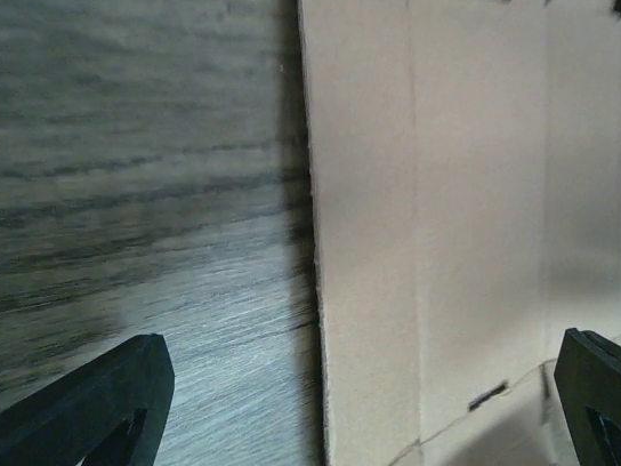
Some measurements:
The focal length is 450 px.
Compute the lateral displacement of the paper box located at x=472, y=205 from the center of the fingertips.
1.8 in right
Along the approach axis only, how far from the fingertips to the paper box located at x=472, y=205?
Approx. 3.8 in
